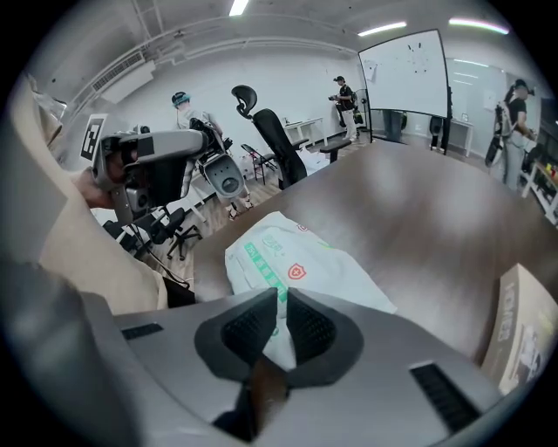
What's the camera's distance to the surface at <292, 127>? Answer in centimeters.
It's 255 centimetres away.

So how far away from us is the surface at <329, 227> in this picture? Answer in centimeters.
21 centimetres from the camera.

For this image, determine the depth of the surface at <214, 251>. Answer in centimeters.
It's roughly 26 centimetres from the lens.

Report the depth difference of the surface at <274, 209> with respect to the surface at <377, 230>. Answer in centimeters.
Roughly 12 centimetres farther from the camera.

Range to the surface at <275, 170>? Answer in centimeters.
About 272 centimetres from the camera.

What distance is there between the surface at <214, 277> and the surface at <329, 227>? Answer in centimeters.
Looks like 22 centimetres.

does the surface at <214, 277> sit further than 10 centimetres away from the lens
yes

